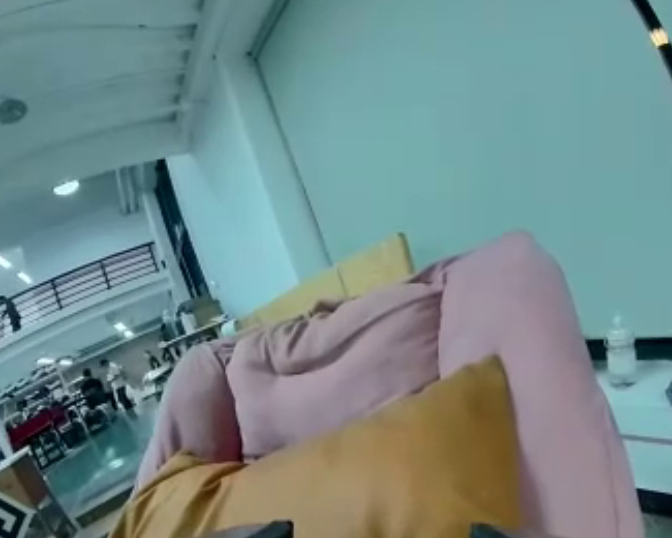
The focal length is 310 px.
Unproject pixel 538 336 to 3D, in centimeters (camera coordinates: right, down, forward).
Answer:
(16.1, 4.5, 21.5)

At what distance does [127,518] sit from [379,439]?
0.371m

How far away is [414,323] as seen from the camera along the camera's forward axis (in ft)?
1.194

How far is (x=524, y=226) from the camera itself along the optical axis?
3.115ft

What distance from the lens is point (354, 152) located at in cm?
154.8

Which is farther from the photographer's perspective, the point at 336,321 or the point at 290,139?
the point at 290,139

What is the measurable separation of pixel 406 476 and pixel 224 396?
42.8 centimetres

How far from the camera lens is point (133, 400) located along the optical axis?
537.9cm

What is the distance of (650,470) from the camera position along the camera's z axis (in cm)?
44.7

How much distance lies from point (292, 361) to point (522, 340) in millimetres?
304

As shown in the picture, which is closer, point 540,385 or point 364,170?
point 540,385

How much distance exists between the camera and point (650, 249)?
0.632 metres

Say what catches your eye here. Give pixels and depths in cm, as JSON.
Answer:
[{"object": "pillow", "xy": [348, 520], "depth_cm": 14.3}]

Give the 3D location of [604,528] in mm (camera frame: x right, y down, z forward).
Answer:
(153, 134, 94)

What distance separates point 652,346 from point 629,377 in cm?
18.7

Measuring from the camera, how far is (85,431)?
4330 millimetres

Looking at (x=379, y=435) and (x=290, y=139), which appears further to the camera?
(x=290, y=139)

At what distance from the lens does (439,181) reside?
1.195 m
